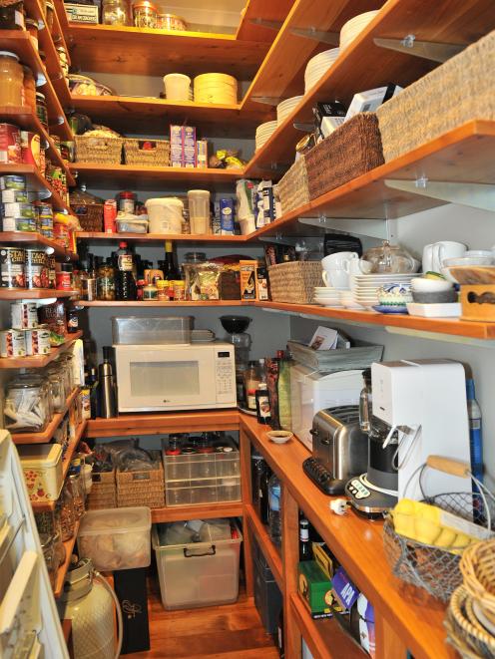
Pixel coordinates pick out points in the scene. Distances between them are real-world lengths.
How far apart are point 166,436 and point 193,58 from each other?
2057 millimetres

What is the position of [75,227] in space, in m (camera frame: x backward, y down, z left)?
(-2.44, -0.48, 0.81)

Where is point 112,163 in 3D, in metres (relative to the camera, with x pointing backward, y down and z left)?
(-2.55, -0.82, 0.67)

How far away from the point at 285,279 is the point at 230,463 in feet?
3.52

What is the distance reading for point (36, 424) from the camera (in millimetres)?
1585

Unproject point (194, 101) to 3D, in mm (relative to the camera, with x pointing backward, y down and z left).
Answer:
(-2660, -1178, 275)

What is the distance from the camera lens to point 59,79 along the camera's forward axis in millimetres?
2160

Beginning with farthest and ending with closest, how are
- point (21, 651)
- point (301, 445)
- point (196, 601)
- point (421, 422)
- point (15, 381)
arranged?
point (196, 601)
point (301, 445)
point (15, 381)
point (421, 422)
point (21, 651)

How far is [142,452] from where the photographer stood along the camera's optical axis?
276 centimetres

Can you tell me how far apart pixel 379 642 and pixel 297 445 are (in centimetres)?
100

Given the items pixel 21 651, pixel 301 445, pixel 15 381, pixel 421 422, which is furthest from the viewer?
pixel 301 445

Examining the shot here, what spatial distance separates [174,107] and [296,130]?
88cm

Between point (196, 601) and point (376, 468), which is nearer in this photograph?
point (376, 468)

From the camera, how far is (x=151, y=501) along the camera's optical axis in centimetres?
253

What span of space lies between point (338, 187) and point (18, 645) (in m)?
1.29

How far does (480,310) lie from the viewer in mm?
886

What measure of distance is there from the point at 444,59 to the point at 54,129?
166 centimetres

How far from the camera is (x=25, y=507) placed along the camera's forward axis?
119 cm

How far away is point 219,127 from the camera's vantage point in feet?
9.38

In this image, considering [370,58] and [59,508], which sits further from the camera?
[59,508]

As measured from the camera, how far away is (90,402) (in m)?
2.58

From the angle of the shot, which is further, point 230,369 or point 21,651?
point 230,369

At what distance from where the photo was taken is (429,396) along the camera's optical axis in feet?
4.06
